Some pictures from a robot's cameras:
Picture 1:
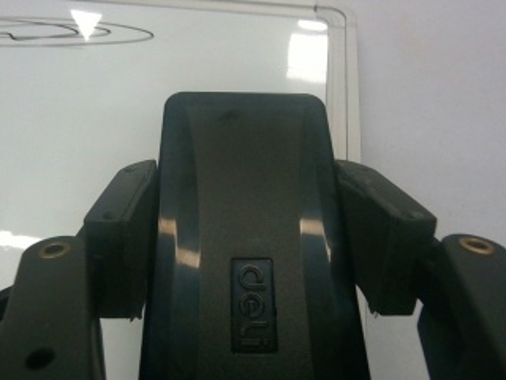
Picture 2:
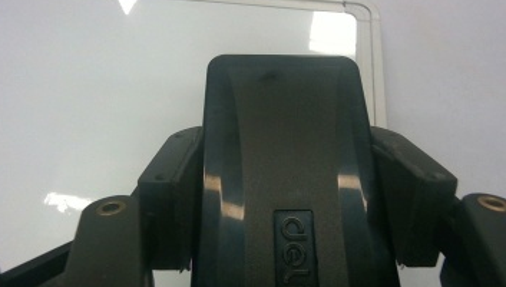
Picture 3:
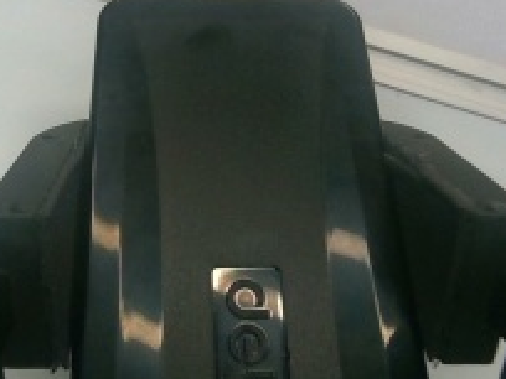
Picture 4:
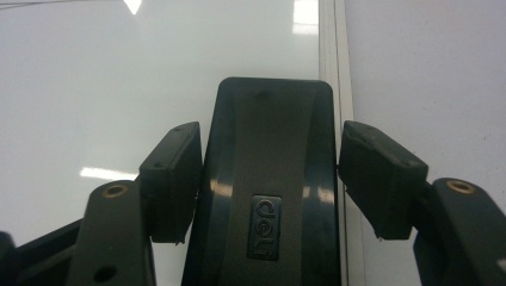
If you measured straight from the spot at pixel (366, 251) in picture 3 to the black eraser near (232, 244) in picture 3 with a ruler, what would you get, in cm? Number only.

2.0

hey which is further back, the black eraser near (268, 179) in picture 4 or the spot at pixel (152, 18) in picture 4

spot at pixel (152, 18) in picture 4

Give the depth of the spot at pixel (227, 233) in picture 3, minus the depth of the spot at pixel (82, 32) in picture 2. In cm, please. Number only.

-15.0

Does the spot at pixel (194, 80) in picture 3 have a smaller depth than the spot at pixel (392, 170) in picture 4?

Nope

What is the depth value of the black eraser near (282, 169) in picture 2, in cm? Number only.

8.3

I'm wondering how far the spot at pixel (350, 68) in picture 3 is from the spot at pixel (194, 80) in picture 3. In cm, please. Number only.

2.8

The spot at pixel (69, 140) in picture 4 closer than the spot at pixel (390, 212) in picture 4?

Nope

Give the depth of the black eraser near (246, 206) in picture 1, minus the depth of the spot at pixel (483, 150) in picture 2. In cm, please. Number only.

-9.6

